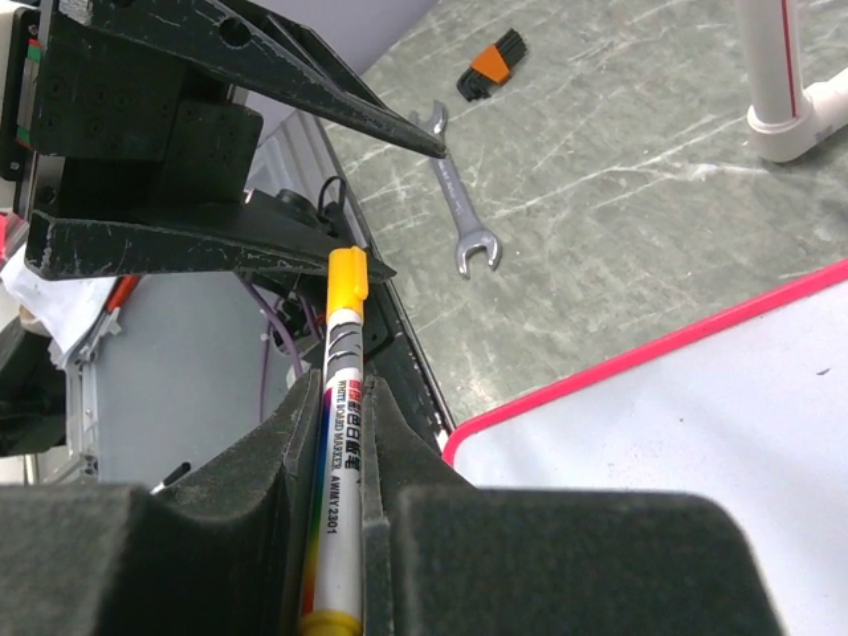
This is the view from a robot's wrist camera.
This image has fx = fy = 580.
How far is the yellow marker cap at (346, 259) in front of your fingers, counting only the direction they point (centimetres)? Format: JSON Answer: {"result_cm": 6}
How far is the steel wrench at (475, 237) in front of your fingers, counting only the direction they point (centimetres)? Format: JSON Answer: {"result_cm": 31}
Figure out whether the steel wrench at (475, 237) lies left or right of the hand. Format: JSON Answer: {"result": "right"}
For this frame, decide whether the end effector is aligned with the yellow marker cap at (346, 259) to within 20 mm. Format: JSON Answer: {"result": true}
